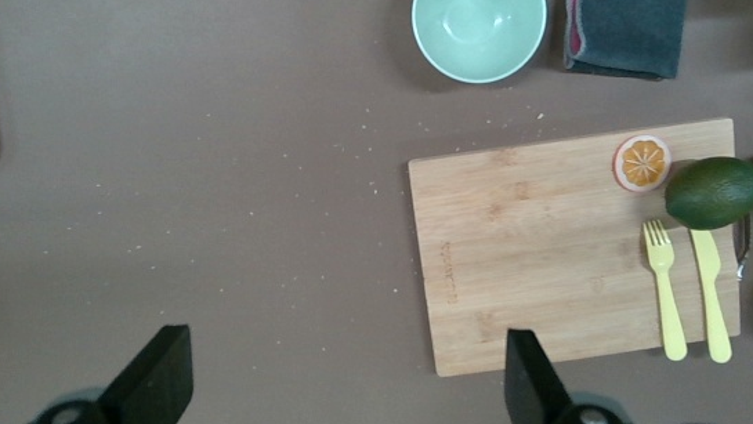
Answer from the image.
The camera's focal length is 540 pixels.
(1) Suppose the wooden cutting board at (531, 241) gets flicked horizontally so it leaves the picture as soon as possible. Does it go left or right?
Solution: Right.
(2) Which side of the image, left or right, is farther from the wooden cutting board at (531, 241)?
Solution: Left.
